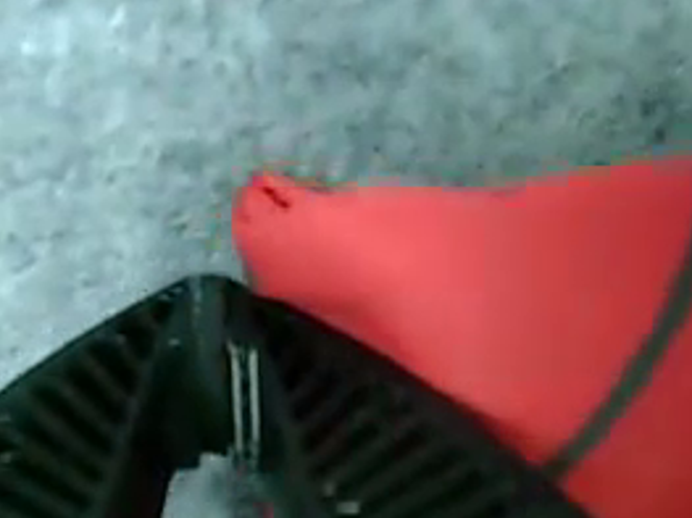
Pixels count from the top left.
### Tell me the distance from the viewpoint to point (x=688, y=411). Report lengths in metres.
Around 0.131 m.

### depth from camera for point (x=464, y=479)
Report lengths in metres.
Around 0.100 m.

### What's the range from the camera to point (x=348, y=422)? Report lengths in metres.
Around 0.108 m.

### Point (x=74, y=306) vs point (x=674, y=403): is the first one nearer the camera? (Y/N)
N.

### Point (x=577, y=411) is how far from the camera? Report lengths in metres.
Around 0.131 m.

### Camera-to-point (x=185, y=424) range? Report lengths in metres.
Around 0.121 m.

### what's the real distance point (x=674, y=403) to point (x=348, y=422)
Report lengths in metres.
Around 0.041 m.

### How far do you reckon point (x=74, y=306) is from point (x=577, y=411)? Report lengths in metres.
Around 0.066 m.

